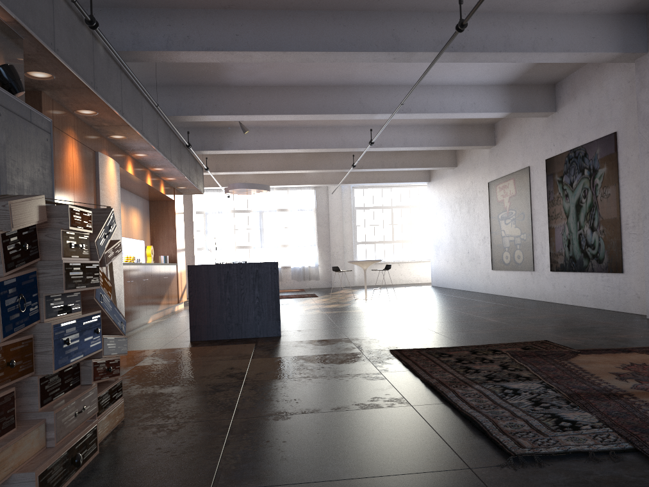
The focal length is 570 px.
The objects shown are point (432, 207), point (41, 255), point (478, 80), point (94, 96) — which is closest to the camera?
point (41, 255)

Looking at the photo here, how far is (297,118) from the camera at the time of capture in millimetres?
9995

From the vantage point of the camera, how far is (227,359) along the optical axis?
5.67 meters

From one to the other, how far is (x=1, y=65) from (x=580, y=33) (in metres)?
6.50

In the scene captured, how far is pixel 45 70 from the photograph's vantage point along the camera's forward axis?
5.14 metres

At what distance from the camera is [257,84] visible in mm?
9683

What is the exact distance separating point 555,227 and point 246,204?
13.0m

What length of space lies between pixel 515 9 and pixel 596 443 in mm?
5984

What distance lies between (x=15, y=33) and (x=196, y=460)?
3.46 m

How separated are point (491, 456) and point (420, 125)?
11094mm

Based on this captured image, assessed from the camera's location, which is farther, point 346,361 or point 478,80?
point 478,80

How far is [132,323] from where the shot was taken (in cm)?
890

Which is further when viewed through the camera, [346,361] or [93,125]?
[93,125]

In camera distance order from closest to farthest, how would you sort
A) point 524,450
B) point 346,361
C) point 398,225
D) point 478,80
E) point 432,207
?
point 524,450
point 346,361
point 478,80
point 432,207
point 398,225

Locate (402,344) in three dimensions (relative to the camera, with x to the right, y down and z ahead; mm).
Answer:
(848, 1093, 6095)

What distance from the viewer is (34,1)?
4.42 meters

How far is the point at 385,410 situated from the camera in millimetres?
3434

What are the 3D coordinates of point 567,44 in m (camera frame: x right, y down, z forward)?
(3.10, -2.54, 7.16)

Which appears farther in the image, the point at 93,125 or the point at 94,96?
the point at 93,125

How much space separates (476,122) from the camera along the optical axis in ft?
42.1

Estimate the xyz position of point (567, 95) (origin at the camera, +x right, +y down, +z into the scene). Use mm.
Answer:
(4215, -2570, 9716)

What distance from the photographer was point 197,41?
22.3ft

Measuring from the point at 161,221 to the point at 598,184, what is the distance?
8805mm
